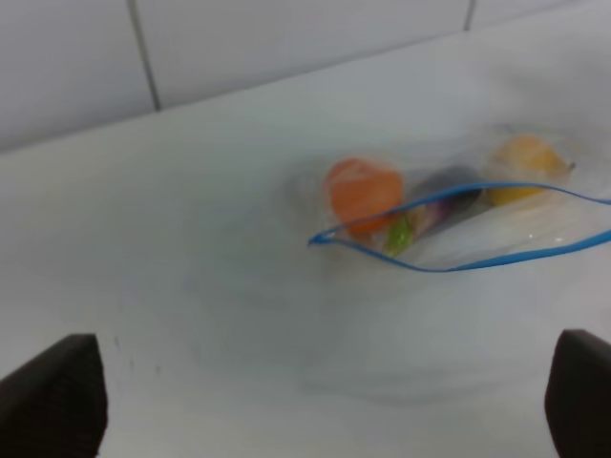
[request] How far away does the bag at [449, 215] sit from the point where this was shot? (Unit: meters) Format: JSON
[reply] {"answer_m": 0.576}
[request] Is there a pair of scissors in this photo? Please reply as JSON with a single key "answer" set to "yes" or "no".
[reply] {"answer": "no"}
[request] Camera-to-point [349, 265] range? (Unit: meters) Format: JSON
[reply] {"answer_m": 0.534}
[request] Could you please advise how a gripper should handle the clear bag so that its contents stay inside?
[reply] Keep the open end with the blue edges facing up and lift it gently so nothing slides out.
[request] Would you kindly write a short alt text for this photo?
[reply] Clear blue-edged bag of colourful items on a pale surface
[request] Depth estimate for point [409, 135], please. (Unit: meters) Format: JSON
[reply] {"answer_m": 0.656}
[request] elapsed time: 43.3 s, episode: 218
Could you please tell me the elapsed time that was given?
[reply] The elapsed time given is 43.3 s.
